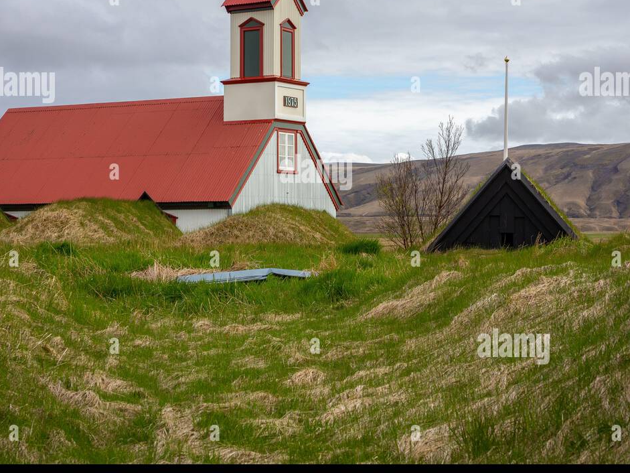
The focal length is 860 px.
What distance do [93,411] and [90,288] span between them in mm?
10561

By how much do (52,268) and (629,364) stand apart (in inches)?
610

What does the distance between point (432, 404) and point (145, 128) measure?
134ft

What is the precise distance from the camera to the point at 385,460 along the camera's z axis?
857 centimetres

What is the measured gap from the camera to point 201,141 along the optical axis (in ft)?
149

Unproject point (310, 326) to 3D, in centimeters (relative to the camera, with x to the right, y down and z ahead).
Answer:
(-10, 185, 1783)

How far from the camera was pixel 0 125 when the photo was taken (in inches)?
2128

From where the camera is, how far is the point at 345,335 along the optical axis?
16.3 metres

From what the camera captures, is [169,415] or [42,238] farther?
[42,238]

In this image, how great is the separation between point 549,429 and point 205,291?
1333 centimetres

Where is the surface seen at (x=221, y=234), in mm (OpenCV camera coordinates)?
(-4200, -109, 38904)

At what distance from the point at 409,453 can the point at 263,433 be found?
7.09 ft

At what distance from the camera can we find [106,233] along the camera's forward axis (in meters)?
35.2

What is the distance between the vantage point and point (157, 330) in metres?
17.5

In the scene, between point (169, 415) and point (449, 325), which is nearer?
point (169, 415)

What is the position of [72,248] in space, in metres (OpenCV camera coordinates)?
(-6.80, 0.33, 24.19)

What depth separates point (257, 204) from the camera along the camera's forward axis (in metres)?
42.9

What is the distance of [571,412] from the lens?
831 cm

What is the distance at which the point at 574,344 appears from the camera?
34.6 feet

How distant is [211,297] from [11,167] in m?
32.9
